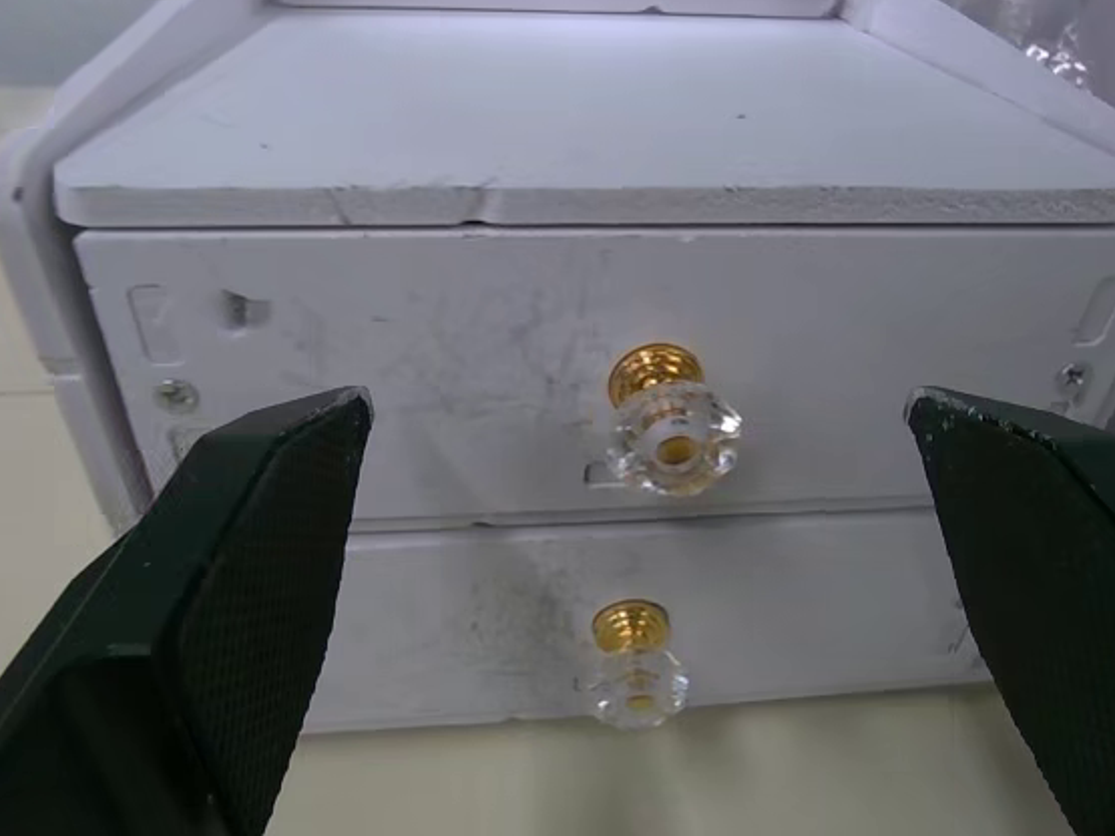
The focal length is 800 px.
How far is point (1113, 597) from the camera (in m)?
0.064
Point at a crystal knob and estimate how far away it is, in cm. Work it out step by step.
Position in the image: (637, 690)
Opposite edges: (637, 601), (637, 728)
Size in pixels = 728 - 601 = 127 px
Physical size: about 2.4 cm
Depth = focal length * physical size / size in pixels = 800 * 2.4 / 127 = 15.1 cm
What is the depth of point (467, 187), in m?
0.101
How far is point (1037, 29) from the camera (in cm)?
27.2
